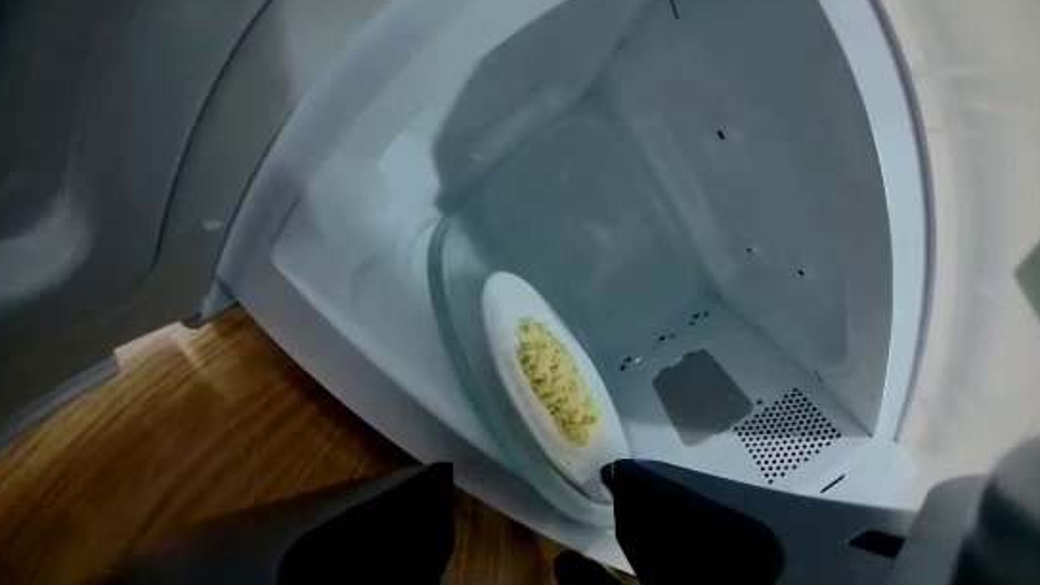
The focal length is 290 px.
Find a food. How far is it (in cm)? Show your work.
Pixel: (543, 356)
Opposite edges: (522, 318), (590, 442)
Size in the image = √((590 − 522)² + (442 − 318)²) = 141 px
Physical size ≈ 8.6 cm
Depth = focal length × physical size / size in the image = 290 × 8.6 / 141 = 17.7 cm
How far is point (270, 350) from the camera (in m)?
0.10
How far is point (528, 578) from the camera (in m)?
0.13
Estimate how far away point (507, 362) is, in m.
0.14
